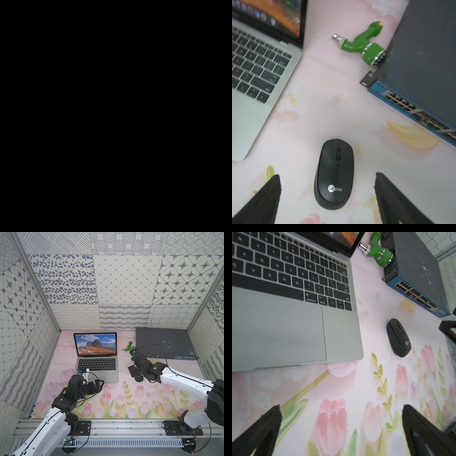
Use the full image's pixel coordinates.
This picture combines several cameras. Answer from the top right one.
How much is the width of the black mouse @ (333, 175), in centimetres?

about 5.9cm

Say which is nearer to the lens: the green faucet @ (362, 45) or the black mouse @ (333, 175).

the black mouse

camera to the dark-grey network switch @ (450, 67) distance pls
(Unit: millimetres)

about 253mm

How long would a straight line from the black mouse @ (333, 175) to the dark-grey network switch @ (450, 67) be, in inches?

about 11.8in

